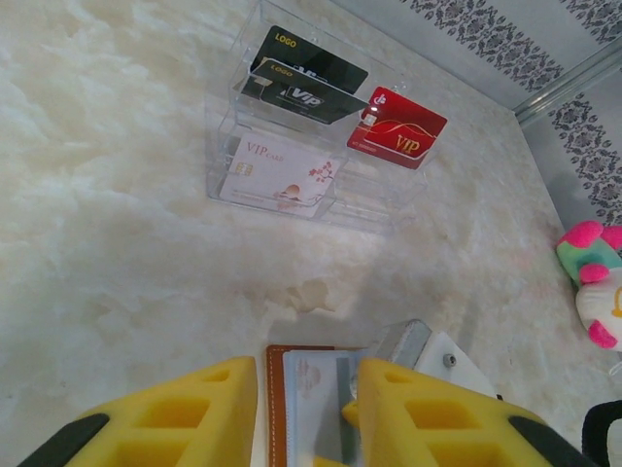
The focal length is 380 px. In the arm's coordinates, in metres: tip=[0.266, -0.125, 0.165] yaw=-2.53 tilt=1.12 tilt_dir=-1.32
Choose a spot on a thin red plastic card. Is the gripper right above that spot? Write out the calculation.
Thin red plastic card: pixel (397, 128)
Where the gripper would land: (138, 422)
Offset right in the image ≈ 0.144 m
Offset up in the image ≈ 0.235 m
Image right, in the arm's axes = (cos(yaw), sin(yaw)) = (cos(-2.53), sin(-2.53)) = (-0.819, -0.574)
Image up, in the arm's axes = (-sin(yaw), cos(yaw)) = (0.574, -0.819)
Move = offset right · image right + offset up · image up = 0.144 · (-0.819, -0.574) + 0.235 · (0.574, -0.819) = (0.017, -0.275) m
Target = tip + move = (0.266, -0.125) + (0.017, -0.275) = (0.283, -0.400) m
Distance to move = √(0.017² + (-0.275)²) = 0.276 m
Lined up (within 0.02 m)? 0.276 ≥ 0.02, so no
